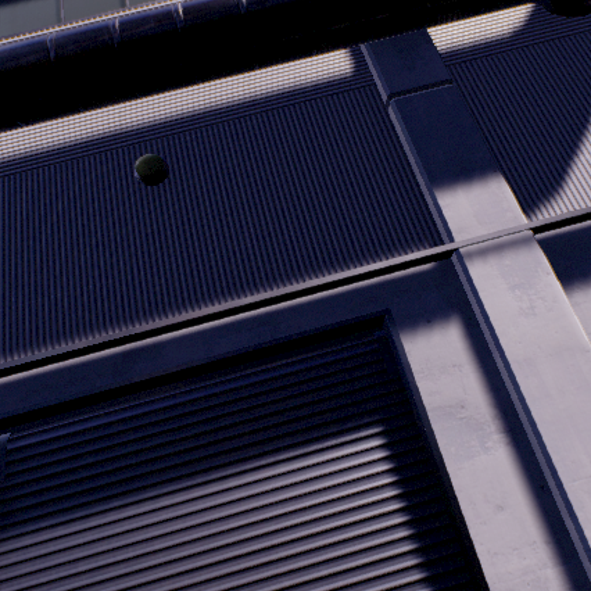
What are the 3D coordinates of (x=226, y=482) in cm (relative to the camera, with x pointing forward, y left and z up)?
(502, 76, -211)

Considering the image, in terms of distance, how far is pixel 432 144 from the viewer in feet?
19.4

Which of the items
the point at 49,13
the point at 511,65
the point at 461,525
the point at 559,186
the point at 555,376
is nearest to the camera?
the point at 461,525

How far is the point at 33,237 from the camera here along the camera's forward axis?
621 cm

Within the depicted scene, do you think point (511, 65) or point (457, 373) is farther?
point (511, 65)

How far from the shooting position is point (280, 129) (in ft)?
21.4

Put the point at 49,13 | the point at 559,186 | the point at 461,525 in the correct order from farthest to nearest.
the point at 49,13, the point at 559,186, the point at 461,525

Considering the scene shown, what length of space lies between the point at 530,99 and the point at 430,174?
6.98 feet

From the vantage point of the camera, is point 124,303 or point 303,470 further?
point 124,303

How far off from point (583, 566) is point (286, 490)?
119 inches

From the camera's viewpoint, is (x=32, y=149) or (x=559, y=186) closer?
(x=559, y=186)

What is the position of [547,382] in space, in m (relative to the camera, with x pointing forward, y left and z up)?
(4.60, -2.69, -0.92)

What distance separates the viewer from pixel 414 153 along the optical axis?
233 inches

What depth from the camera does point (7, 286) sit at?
596 centimetres

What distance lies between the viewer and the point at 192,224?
6.05m

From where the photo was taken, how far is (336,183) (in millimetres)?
6074

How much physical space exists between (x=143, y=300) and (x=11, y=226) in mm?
2316

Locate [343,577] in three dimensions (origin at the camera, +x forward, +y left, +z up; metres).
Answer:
(4.54, -0.51, -2.94)

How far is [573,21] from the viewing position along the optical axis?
268 inches

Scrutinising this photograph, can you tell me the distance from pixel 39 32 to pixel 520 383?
9.19m

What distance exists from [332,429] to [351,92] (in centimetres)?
487

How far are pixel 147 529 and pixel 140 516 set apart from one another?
157 mm

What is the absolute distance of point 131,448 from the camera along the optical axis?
5275 millimetres
